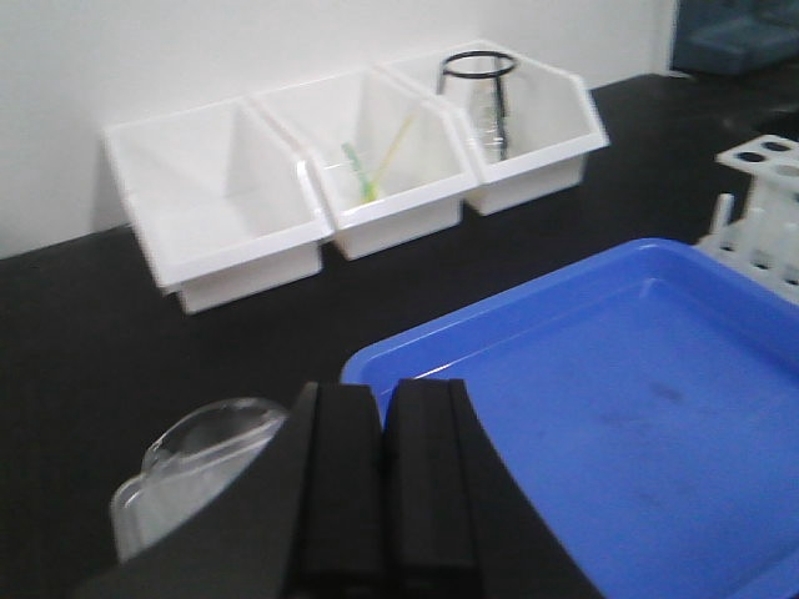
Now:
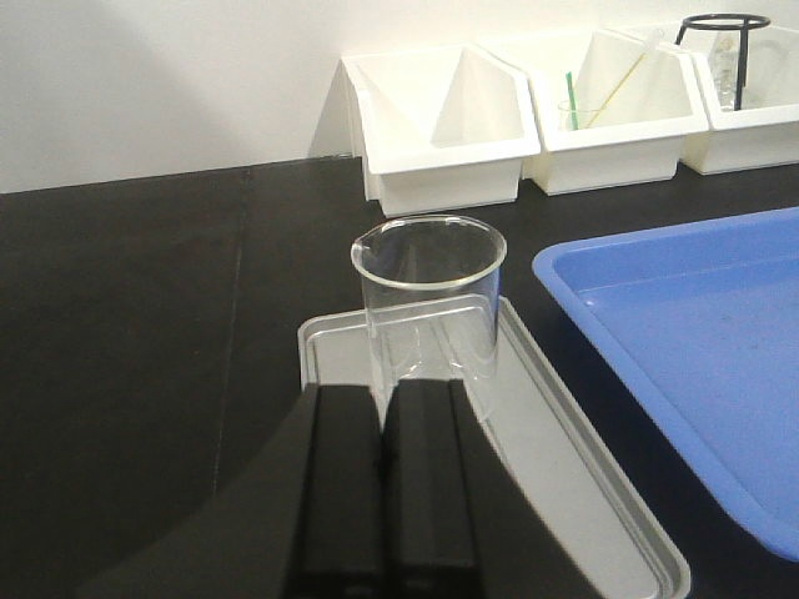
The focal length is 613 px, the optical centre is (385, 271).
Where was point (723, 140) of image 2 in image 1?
[493, 187]
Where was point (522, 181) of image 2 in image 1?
[324, 246]
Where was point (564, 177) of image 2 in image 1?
[361, 243]
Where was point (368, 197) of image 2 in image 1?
[165, 291]
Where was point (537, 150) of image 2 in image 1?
[327, 232]
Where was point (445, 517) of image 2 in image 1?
on the gripper
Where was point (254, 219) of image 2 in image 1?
[34, 342]
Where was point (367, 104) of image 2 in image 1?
[142, 209]
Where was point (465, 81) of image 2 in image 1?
[248, 137]
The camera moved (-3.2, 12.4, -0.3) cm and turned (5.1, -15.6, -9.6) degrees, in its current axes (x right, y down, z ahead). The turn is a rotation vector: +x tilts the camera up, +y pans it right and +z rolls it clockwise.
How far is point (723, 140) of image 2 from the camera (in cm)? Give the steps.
Match in image 1: (493, 187)
Lens distortion: small
Corrected for the turn = (493, 187) rotated by (-5.1, 15.6, 9.6) degrees = (686, 273)
Shift in y = 273 - 140 = 133 px
Pixels from centre = 273 - 271 = 2 px
Depth = (focal length * move down - pixels from centre * move ahead) / shift = (613 * 12.4 - 2 * (-0.3)) / 133 = (7601.2 - (-0.6)) / 133 = 7601.8 / 133 = 57.2 cm
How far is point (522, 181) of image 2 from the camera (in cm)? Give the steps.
Match in image 1: (324, 246)
Lens distortion: small
Corrected for the turn = (324, 246) rotated by (-5.1, 15.6, 9.6) degrees = (492, 305)
Shift in y = 305 - 181 = 124 px
Pixels from centre = 305 - 271 = 34 px
Depth = (focal length * move down - pixels from centre * move ahead) / shift = (613 * 12.4 - 34 * (-0.3)) / 124 = (7601.2 - (-10.2)) / 124 = 7611.4 / 124 = 61.4 cm
